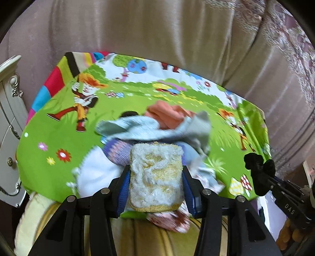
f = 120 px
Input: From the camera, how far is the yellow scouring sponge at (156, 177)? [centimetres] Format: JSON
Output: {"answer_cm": 10}
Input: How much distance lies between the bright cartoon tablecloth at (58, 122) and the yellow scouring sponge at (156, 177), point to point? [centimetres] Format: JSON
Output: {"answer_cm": 27}
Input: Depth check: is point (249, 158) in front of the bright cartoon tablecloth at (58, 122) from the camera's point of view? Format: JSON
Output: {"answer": true}
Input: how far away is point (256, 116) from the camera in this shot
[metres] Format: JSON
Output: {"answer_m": 0.44}
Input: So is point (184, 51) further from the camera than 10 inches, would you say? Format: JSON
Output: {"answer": true}
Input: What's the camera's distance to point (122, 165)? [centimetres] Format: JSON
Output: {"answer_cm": 16}
